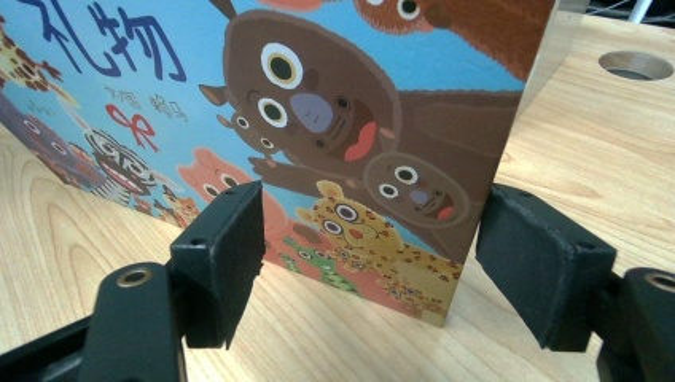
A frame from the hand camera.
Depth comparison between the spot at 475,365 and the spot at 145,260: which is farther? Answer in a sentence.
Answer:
The spot at 145,260 is the more distant one.
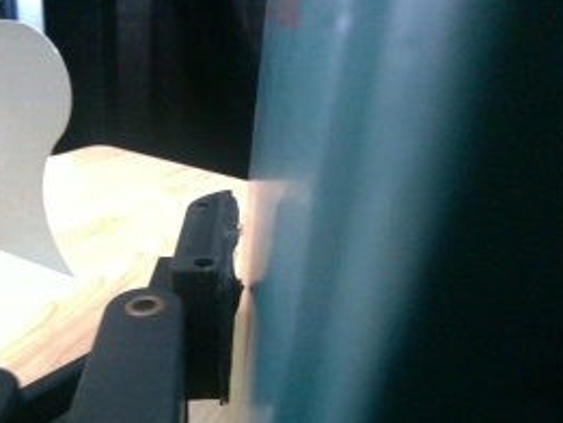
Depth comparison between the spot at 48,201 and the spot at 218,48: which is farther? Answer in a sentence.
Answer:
The spot at 218,48 is the more distant one.
